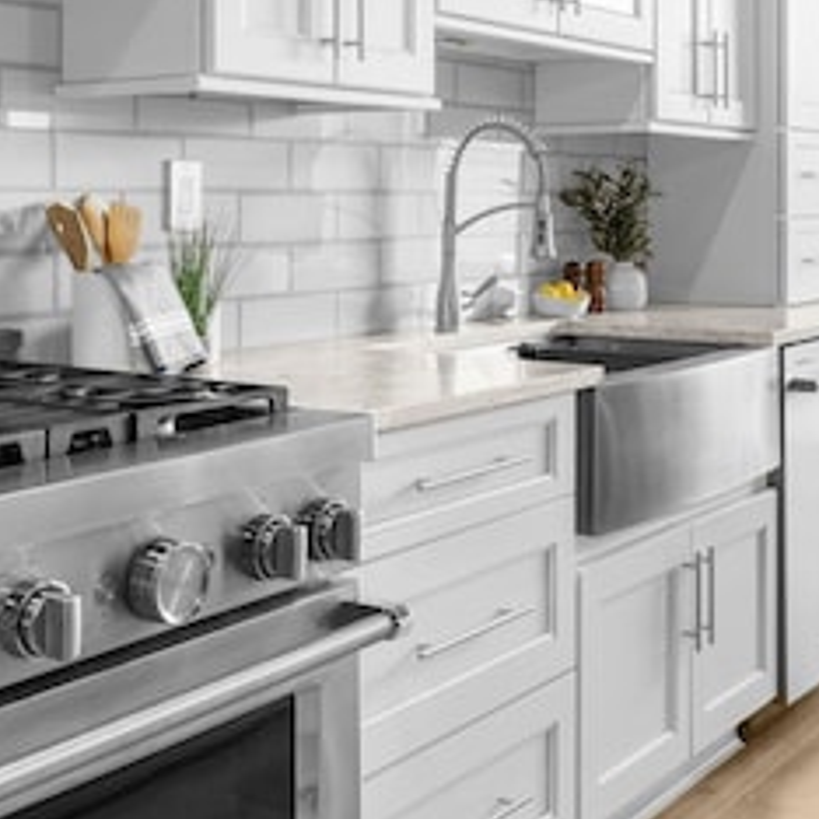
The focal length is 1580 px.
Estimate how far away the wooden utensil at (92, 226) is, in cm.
241.6
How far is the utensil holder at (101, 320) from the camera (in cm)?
237.3
